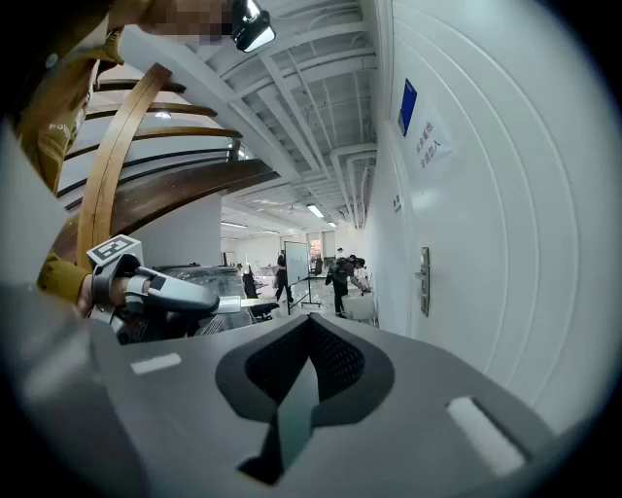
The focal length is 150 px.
- Point to the lock, then give the depth in meters. (Use missing if it's out of view.)
- (424, 281), 0.623 meters
- Can you tell how far the surface at (391, 168) is from the camera? Reply in plain English.
- The surface at (391, 168) is at a depth of 1.032 meters.
- Let me know whether the surface at (323, 111) is farther from the camera than 2 meters. (Y/N)
- N
